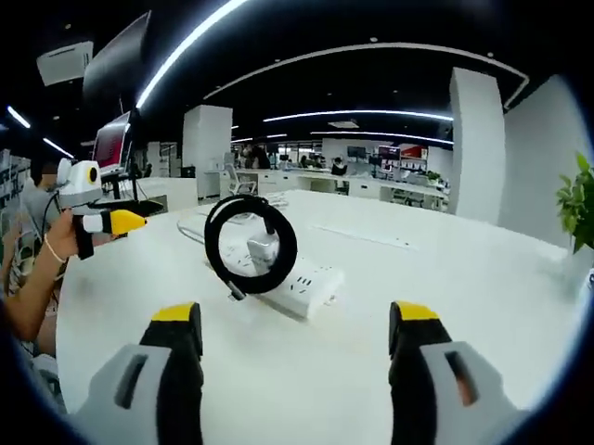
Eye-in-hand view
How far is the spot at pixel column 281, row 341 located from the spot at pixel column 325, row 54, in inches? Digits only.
135.1
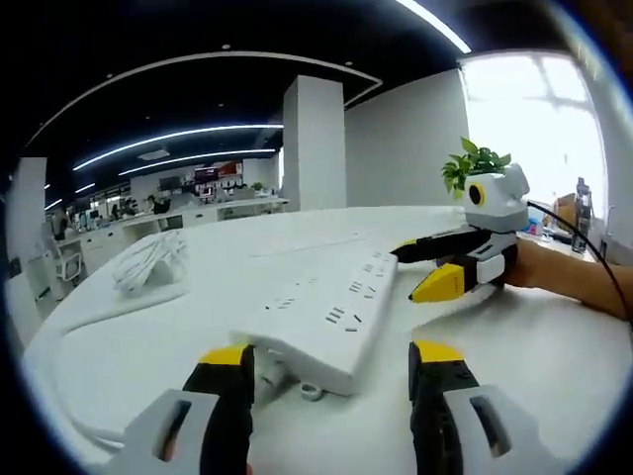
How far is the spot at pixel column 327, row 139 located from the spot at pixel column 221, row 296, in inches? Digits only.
116.7
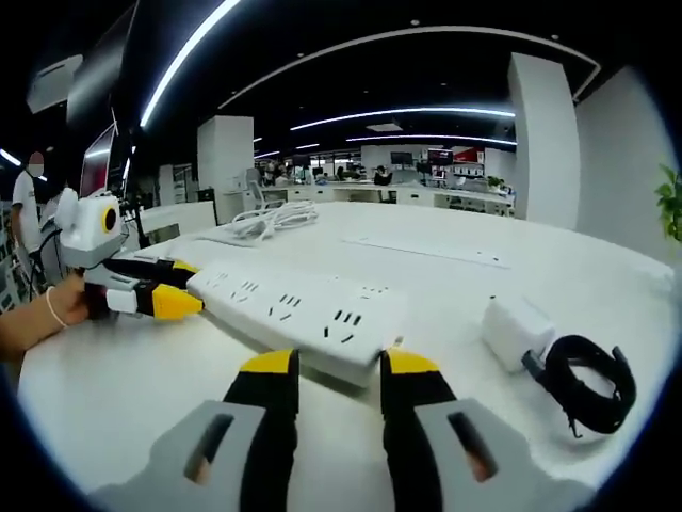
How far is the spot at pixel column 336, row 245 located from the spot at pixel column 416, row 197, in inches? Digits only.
80.3
